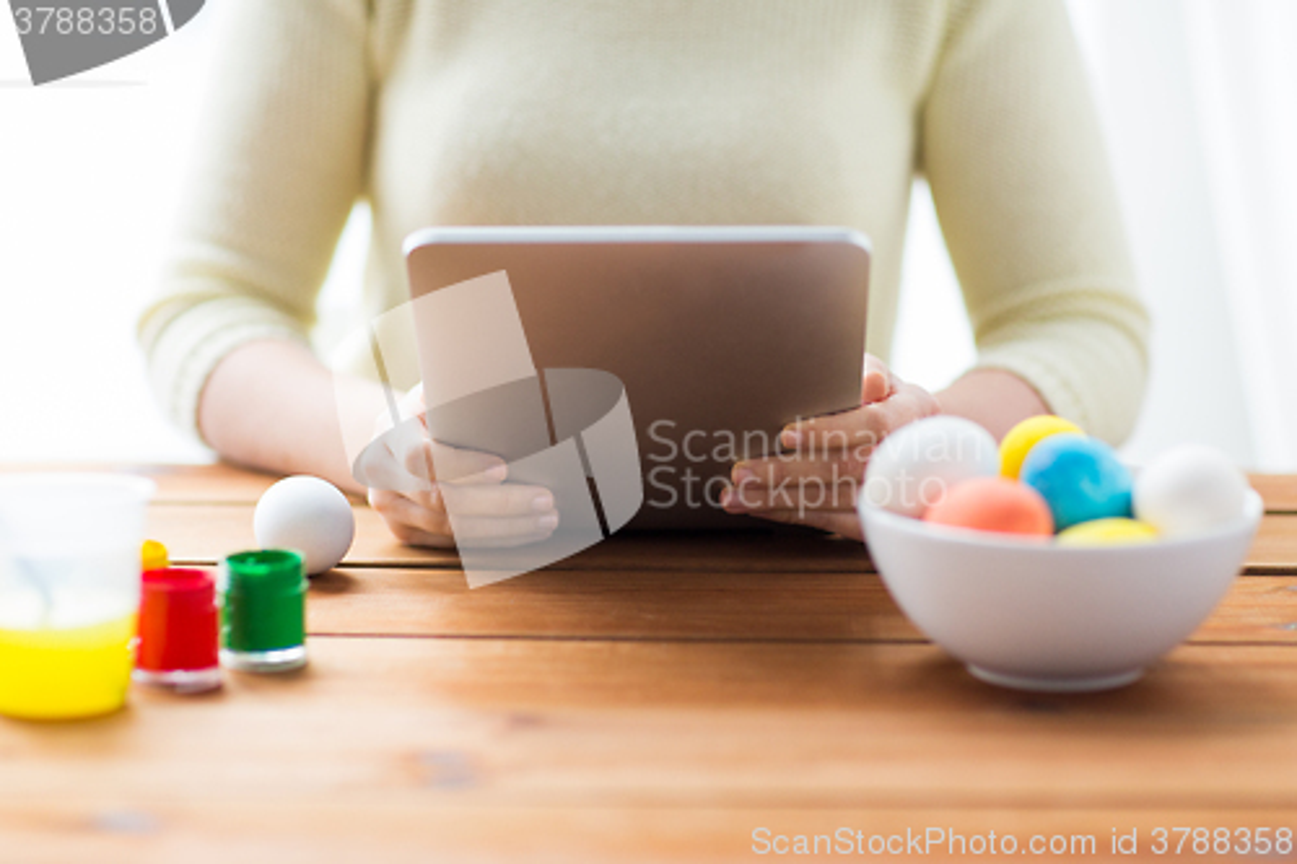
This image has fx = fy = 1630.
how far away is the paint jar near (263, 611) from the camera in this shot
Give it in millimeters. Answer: About 617 mm.
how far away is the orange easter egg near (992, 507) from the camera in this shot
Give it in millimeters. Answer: About 575 mm.
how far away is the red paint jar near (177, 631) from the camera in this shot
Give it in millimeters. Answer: About 599 mm.
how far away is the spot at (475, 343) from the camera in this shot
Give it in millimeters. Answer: About 708 mm.
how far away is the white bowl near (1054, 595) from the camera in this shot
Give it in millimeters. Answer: About 562 mm.
